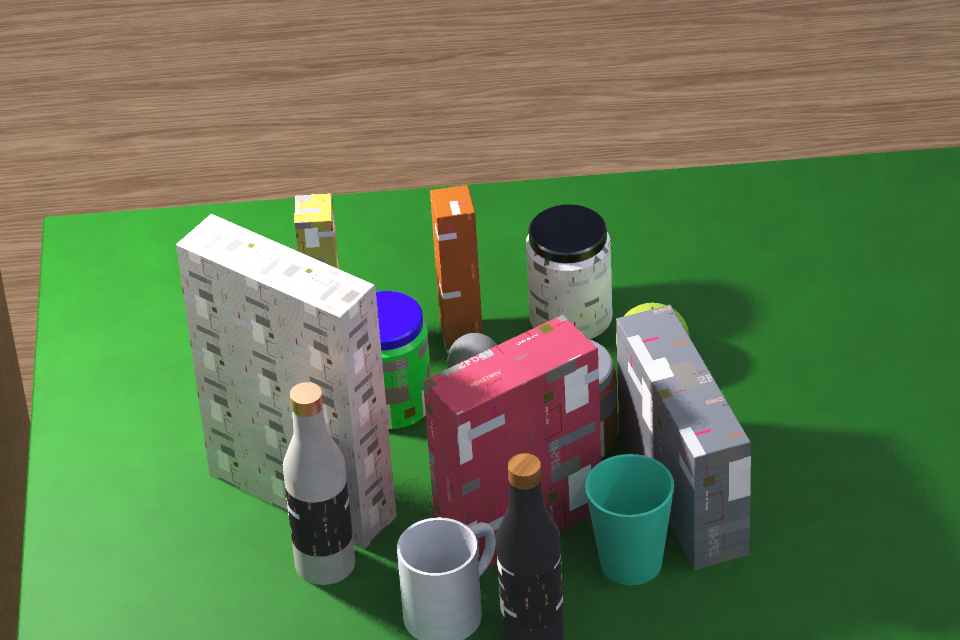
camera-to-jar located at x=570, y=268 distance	327 cm
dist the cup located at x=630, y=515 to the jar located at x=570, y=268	36 cm
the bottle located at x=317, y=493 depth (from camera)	302 cm
